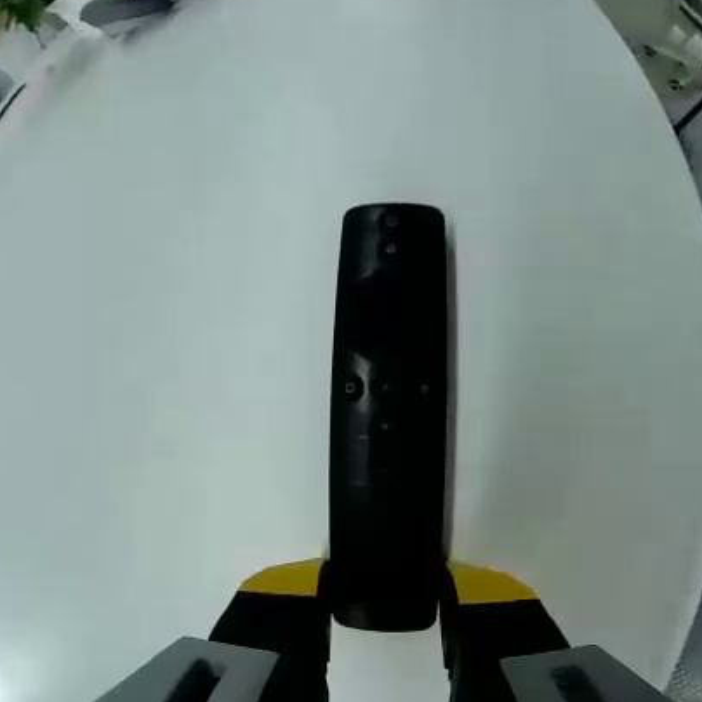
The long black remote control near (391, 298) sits 11.1 centimetres from the camera.
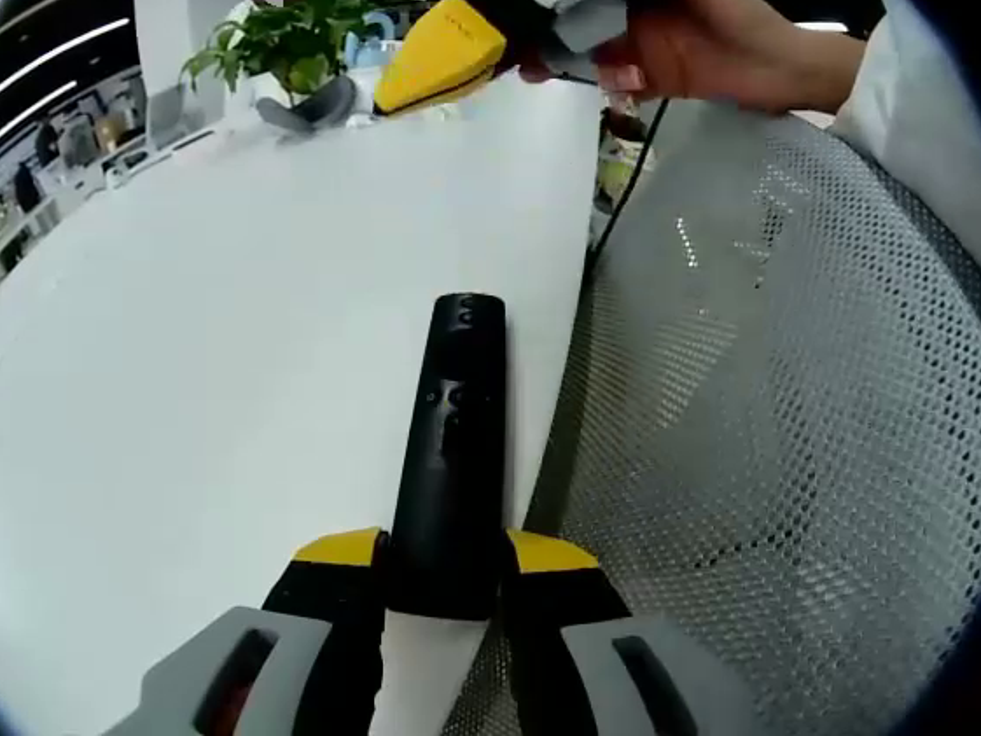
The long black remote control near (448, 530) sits 10.1 centimetres from the camera.
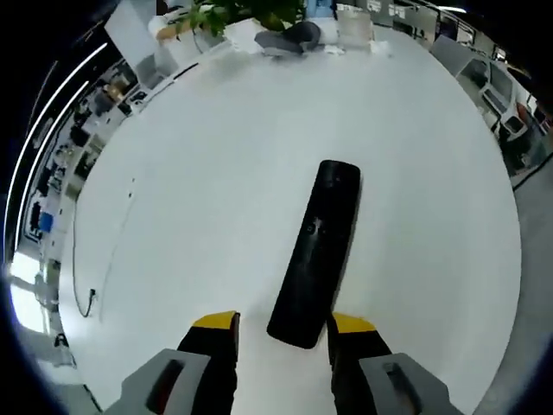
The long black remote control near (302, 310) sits 11.3 centimetres from the camera.
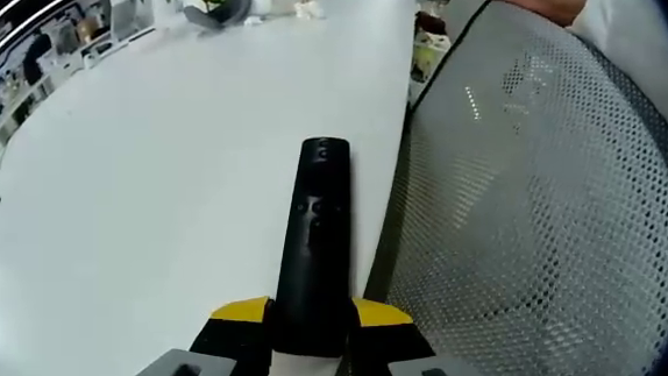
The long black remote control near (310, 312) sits 9.6 centimetres from the camera.
